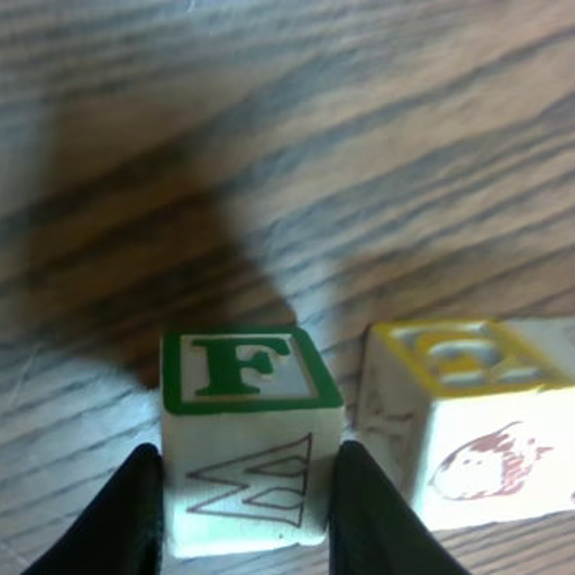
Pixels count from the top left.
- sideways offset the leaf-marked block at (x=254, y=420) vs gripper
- 4 mm right
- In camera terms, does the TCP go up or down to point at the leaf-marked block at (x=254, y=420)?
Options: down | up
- up
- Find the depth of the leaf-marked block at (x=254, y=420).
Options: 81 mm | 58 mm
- 81 mm
